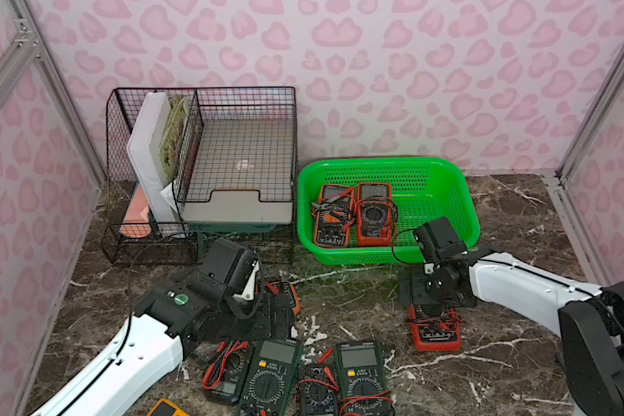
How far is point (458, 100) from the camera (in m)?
1.11
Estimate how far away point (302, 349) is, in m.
0.93
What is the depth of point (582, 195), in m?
1.22
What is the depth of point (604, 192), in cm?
113.2
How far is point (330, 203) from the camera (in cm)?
110.8
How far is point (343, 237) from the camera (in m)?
1.06
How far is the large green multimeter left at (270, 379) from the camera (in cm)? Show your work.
Physical size ~ 9.4 cm
Opposite edges: (245, 373), (296, 385)
Size in pixels = sqrt((296 - 245)**2 + (385 - 373)**2) = 52 px
Focal length ~ 490 px
Depth = focal length * physical size / size in pixels = 490 * 9.4 / 52 = 88.6 cm
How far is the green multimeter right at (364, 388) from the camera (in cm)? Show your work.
Physical size ~ 9.1 cm
Opposite edges: (339, 390), (389, 386)
Size in pixels = sqrt((389 - 339)**2 + (390 - 386)**2) = 50 px
Depth = focal length * physical size / size in pixels = 490 * 9.1 / 50 = 89.2 cm
